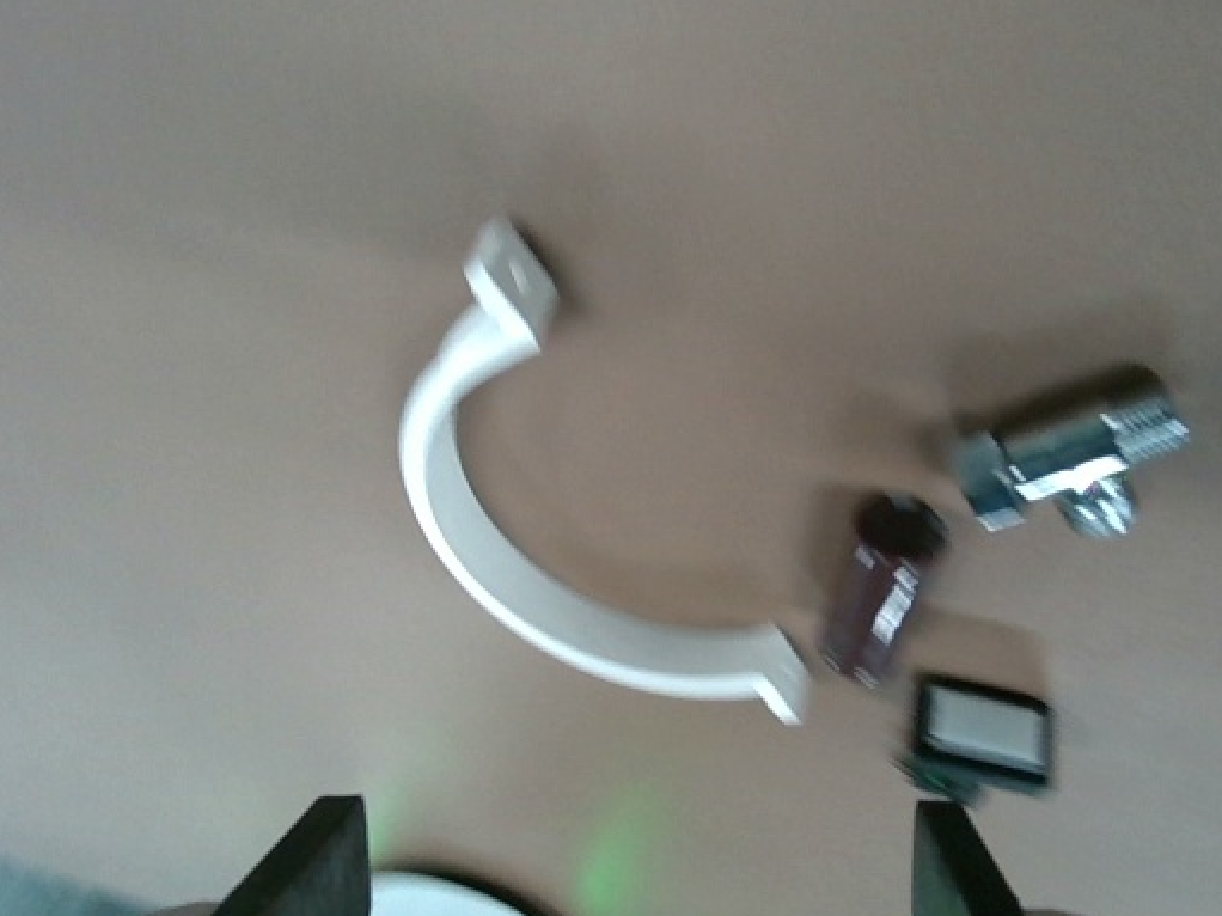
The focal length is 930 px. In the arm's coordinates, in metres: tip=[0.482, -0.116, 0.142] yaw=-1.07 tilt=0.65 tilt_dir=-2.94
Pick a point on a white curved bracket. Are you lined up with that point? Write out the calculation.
White curved bracket: pixel (500, 539)
Where the gripper would land, going straight down: (770, 389)
Offset right in the image ≈ -0.098 m
Offset up in the image ≈ -0.079 m
Image right, in the arm's axes = (cos(yaw), sin(yaw)) = (cos(-1.07), sin(-1.07)) = (0.480, -0.877)
Image up, in the arm's axes = (-sin(yaw), cos(yaw)) = (0.877, 0.480)
Move = offset right × image right + offset up × image up = -0.098 × (0.480, -0.877) + (-0.079) × (0.877, 0.480) = (-0.116, 0.048) m
Target = tip + move = (0.482, -0.116) + (-0.116, 0.048) = (0.366, -0.068) m
Length of the move = √((-0.116)² + 0.048²) = 0.126 m
Lined up (within 0.02 m)? 0.126 ≥ 0.02, so no
